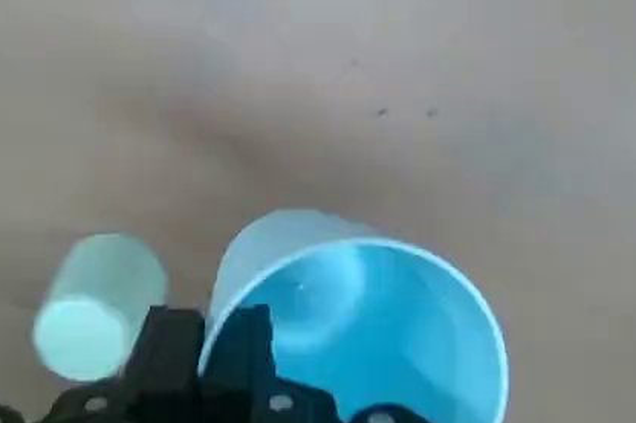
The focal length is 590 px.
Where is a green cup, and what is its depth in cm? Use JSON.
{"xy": [100, 307], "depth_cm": 33.8}
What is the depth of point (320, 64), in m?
0.386
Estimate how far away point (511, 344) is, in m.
0.422
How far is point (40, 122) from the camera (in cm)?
40.0
